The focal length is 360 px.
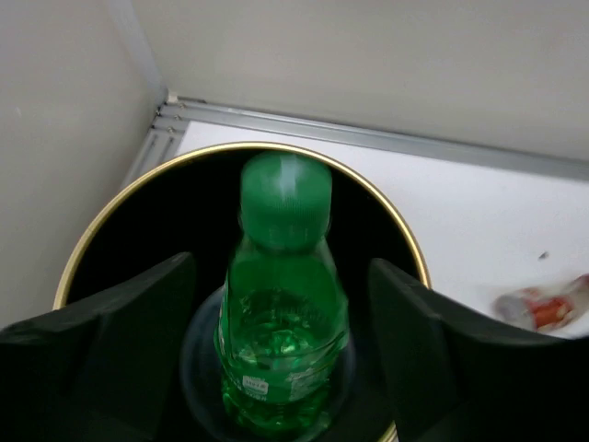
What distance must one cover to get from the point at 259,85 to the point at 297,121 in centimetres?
8.8

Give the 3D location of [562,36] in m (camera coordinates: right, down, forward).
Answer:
(0.326, -0.228, 0.435)

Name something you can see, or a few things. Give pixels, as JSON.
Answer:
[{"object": "green bottle", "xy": [281, 342]}]

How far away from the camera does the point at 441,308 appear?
90 millimetres

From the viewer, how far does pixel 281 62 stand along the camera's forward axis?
0.556 meters

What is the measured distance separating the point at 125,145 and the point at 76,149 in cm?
11.2

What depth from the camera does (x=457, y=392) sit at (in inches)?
2.63

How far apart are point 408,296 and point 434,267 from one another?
0.434 m

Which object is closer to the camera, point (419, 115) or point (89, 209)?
point (89, 209)

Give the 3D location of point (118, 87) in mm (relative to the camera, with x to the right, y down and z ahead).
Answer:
(-271, -210, 551)

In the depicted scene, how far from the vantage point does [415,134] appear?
2.024 feet

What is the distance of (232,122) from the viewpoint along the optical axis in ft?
2.060

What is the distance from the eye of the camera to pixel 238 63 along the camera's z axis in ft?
1.891

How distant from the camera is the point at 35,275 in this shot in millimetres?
450

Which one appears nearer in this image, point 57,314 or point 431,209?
point 57,314

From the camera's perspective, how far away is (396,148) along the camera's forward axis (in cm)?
60.1

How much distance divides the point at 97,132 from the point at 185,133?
0.459 ft

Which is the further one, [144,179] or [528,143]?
[528,143]
